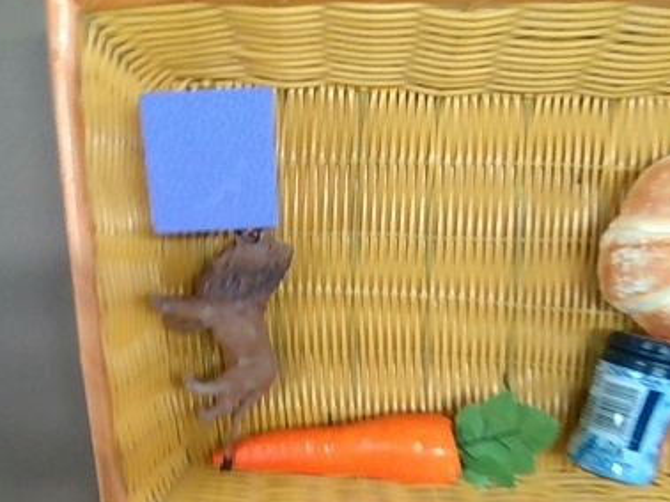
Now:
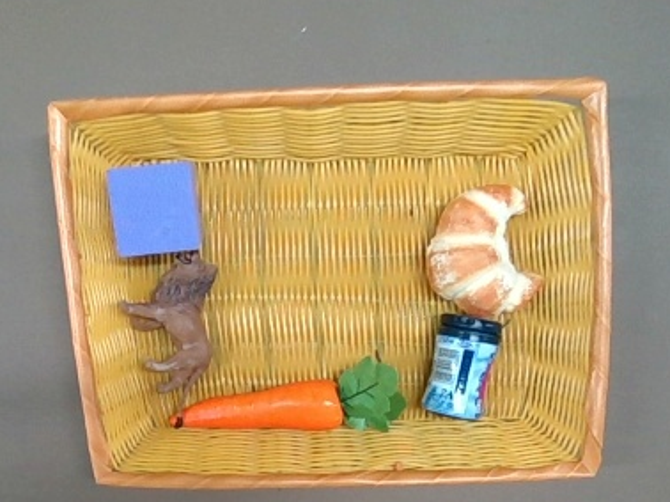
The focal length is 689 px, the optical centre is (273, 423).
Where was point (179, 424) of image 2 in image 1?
[227, 467]
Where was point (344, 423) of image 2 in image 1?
[459, 477]
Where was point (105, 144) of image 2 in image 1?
[136, 52]
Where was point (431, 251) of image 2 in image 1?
[613, 241]
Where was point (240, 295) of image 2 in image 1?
[320, 286]
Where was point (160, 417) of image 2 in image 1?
[198, 451]
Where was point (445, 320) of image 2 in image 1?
[617, 341]
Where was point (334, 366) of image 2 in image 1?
[444, 391]
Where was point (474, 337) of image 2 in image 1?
[660, 372]
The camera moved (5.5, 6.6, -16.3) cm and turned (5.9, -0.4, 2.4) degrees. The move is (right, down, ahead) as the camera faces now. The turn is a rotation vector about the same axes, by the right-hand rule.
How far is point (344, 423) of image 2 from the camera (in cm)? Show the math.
Match in image 1: (459, 477)
Lens distortion: small
Corrected for the turn = (459, 477) rotated by (-5.9, 0.4, -2.4) degrees = (470, 541)
Shift in x = 470 - 344 = 126 px
Pixels from centre = 470 - 273 = 197 px
Depth = (focal length · move right - pixels from centre · move ahead) / shift = (689 · 5.5 - 197 · (-16.3)) / 126 = (3789.5 - (-3211.1)) / 126 = 7000.6 / 126 = 55.6 cm
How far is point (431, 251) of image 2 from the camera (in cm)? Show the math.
Match in image 1: (613, 241)
Lens distortion: small
Corrected for the turn = (613, 241) rotated by (-5.9, 0.4, -2.4) degrees = (605, 301)
Shift in x = 605 - 431 = 174 px
Pixels from centre = 605 - 273 = 332 px
Depth = (focal length · move right - pixels from centre · move ahead) / shift = (689 · 5.5 - 332 · (-16.3)) / 174 = (3789.5 - (-5411.6)) / 174 = 9201.1 / 174 = 52.9 cm
